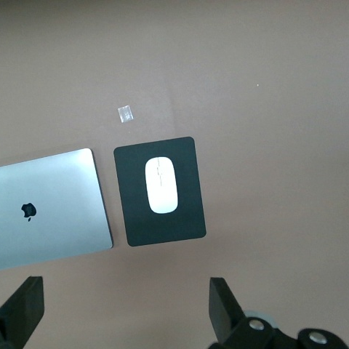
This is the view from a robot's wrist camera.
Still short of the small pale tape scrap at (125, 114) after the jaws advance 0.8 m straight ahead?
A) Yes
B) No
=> B
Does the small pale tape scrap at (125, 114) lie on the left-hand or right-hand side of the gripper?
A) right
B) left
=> B
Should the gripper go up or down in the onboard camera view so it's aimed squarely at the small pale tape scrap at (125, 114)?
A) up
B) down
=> A
